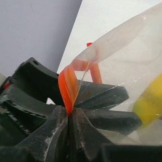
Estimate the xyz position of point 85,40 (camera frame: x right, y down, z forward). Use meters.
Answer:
(0.011, -0.107, 0.558)

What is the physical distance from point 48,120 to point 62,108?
25 mm

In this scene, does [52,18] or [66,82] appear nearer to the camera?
[66,82]

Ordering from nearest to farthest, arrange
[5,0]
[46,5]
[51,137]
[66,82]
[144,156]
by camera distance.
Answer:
1. [144,156]
2. [51,137]
3. [66,82]
4. [5,0]
5. [46,5]

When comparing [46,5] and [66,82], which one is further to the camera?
[46,5]

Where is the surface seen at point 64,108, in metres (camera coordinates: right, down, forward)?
(-0.011, 0.018, 0.136)

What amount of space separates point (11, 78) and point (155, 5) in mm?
284

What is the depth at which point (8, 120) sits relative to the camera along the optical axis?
0.599 feet

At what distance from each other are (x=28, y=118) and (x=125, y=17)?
349mm

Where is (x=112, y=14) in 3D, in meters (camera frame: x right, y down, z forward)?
(0.072, -0.151, 0.488)

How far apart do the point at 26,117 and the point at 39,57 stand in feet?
1.614

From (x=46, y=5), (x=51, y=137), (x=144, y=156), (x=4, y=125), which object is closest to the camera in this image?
(x=144, y=156)

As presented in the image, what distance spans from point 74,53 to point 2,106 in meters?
0.431

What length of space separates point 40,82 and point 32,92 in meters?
0.015

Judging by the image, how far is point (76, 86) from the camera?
147 mm

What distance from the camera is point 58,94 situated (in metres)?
0.244

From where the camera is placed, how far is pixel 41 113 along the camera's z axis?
17.2 cm

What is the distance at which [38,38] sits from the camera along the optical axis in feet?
2.054

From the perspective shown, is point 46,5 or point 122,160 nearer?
point 122,160

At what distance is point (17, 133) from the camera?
0.188 m

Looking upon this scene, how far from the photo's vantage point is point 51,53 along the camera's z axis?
665 millimetres

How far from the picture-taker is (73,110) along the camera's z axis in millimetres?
132

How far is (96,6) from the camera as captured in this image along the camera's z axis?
54.7 cm
